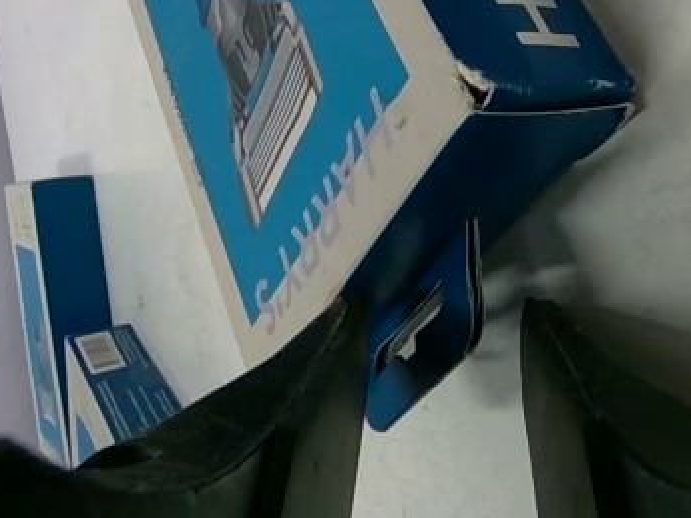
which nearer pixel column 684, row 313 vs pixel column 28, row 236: Pixel column 684, row 313.
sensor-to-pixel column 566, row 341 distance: 11 centimetres.
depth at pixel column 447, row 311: 14 centimetres.
